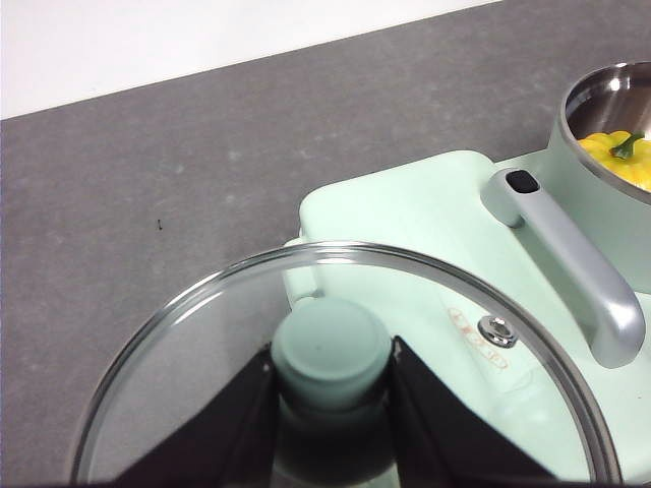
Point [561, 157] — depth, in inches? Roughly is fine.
About 12in from the camera.
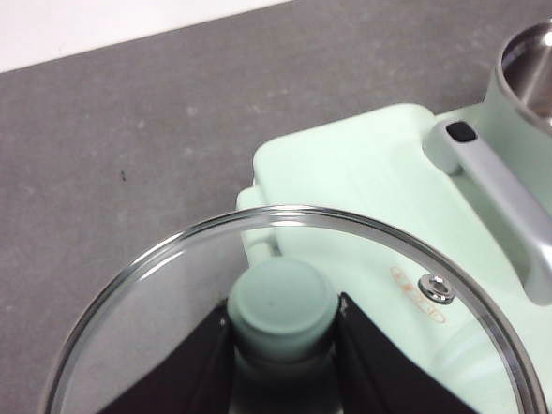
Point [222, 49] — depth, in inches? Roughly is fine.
About 24in from the camera.
